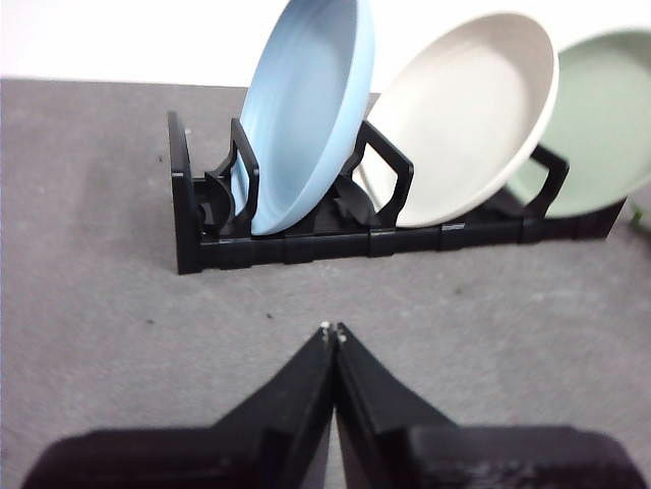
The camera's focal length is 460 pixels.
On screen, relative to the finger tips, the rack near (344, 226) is higher.
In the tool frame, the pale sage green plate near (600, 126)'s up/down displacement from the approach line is 0.8 inches up.
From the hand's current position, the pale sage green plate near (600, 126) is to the right.
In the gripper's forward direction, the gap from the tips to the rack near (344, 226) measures 10.1 inches.
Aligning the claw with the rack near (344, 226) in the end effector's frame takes 0.4 inches right and 2.0 inches down.
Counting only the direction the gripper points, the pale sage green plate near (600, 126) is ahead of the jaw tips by 13.7 inches.
